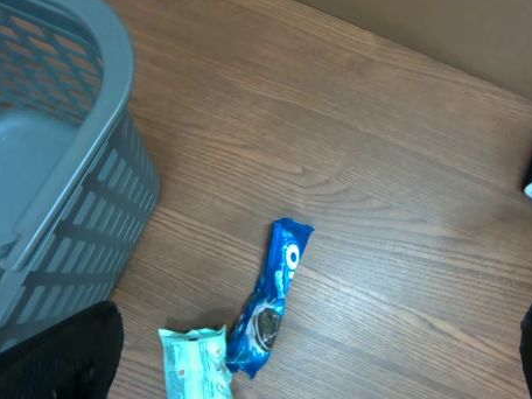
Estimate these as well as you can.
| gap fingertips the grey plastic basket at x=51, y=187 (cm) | 19.5 |
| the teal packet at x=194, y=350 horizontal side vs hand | left |
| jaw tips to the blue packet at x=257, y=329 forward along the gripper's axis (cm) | 24.6 |
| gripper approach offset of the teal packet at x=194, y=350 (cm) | 22.2 |
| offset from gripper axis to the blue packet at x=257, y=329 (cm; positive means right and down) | -6.9, 25.9 |
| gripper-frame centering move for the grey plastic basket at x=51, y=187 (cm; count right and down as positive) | -15.1, 2.0 |
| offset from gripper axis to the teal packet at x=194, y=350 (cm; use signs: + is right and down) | -13.5, 26.6 |
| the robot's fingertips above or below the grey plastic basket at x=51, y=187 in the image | below |
